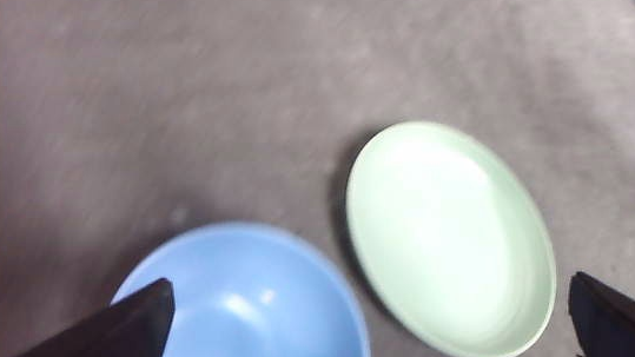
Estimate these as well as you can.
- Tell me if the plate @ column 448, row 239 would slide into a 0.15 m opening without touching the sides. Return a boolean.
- false
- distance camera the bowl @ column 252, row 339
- 0.323 m
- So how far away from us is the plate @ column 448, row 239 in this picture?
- 0.440 m
